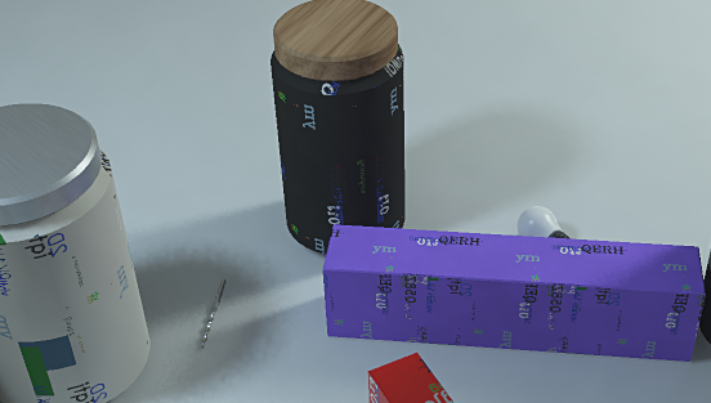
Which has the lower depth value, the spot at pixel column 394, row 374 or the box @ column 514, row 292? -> The spot at pixel column 394, row 374.
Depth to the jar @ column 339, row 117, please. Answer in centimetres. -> Approx. 59.3 cm.
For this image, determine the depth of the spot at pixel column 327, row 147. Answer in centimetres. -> Approx. 60.6 cm.
